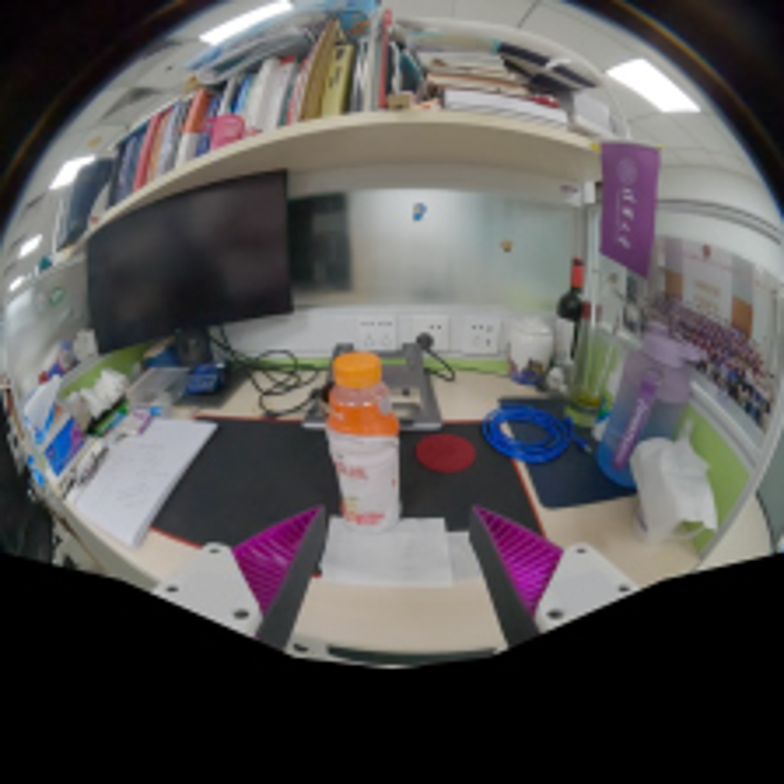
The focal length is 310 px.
Tell me: the dark monitor at (215, 253) or the bottle at (362, 432), which is nearer the camera? Answer: Out of the dark monitor at (215, 253) and the bottle at (362, 432), closest to the camera is the bottle.
Find the true width of the bottle at (362, 432). Answer: For the bottle at (362, 432), the width is 5.8 cm.
